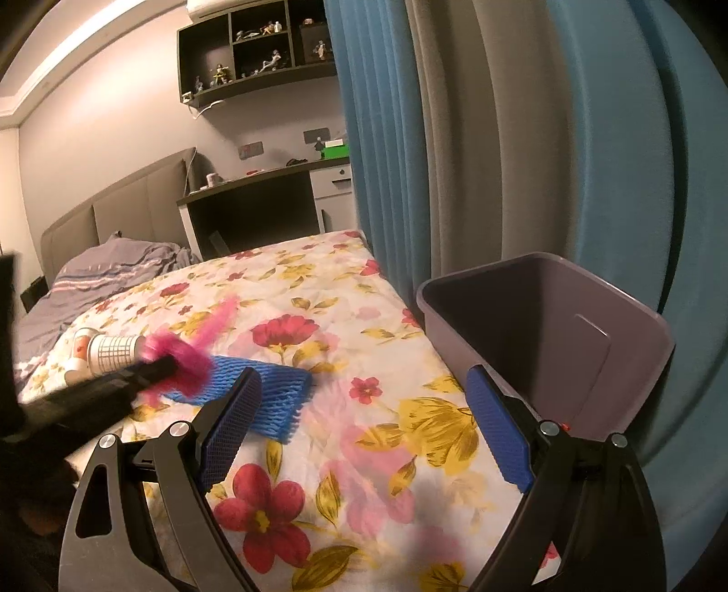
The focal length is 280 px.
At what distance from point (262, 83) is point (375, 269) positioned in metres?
1.704

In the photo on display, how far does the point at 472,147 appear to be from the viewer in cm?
37.1

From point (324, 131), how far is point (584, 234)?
1.835 meters

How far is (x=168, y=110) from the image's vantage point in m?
1.284

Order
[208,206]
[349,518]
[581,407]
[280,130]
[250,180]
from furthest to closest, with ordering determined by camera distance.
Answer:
[280,130], [208,206], [250,180], [581,407], [349,518]

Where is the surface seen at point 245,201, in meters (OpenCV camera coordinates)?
(-0.683, -0.564, 1.476)

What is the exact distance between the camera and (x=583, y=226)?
10.71 inches

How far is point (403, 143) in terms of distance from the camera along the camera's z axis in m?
0.541

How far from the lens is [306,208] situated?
143.0cm

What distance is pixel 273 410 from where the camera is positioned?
209mm

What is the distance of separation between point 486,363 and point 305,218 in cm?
142.7

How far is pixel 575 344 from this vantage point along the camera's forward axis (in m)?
0.301

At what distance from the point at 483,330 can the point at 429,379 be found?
5.90 inches

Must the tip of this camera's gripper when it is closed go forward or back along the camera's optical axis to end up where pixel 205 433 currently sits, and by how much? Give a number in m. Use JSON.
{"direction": "back", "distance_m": 0.061}

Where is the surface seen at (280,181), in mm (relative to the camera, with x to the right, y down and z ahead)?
(-432, -616, 1367)

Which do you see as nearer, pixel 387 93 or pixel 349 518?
pixel 349 518

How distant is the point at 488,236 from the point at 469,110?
207 millimetres

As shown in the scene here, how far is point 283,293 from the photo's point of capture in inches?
16.06

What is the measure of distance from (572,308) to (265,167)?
1922 millimetres

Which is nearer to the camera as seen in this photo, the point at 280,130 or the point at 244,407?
the point at 244,407

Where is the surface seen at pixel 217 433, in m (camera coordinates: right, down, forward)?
(-0.044, 0.041, 0.070)

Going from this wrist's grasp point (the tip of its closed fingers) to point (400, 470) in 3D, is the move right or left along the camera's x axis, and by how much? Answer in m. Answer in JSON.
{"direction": "right", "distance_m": 0.024}

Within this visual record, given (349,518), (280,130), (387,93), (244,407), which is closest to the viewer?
(244,407)

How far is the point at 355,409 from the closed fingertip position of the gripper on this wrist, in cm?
9.9

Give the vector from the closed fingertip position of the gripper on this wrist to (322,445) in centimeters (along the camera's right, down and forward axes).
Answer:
(-3.0, 7.2, 5.6)

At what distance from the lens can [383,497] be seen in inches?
5.68

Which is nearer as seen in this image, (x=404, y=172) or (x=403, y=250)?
(x=404, y=172)
